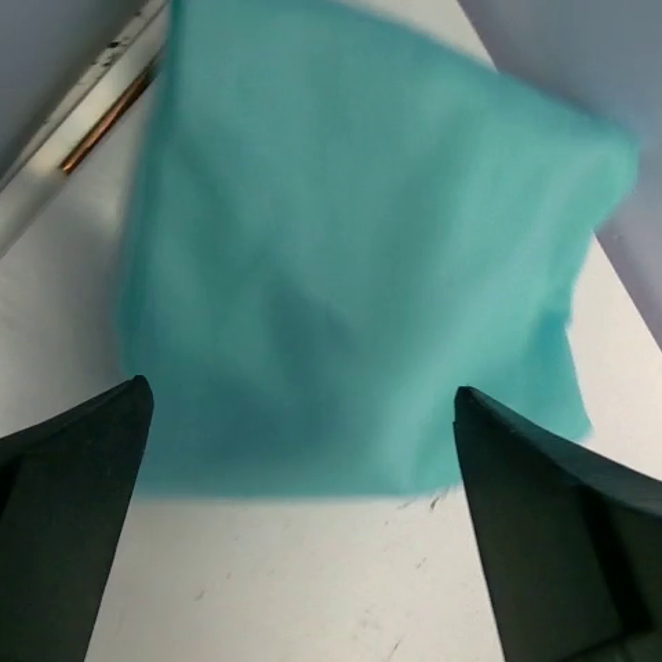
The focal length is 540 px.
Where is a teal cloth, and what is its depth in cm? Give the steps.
Pixel: (367, 213)
Endpoints: (325, 493), (412, 31)
Size in pixels = √((412 - 325)² + (493 - 31)²) = 470 px
True size ≈ 21.8 cm
Depth = focal length × true size / size in pixels = 540 × 21.8 / 470 = 25.0 cm
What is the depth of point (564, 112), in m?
0.263
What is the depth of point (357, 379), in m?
0.260
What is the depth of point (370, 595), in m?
0.303
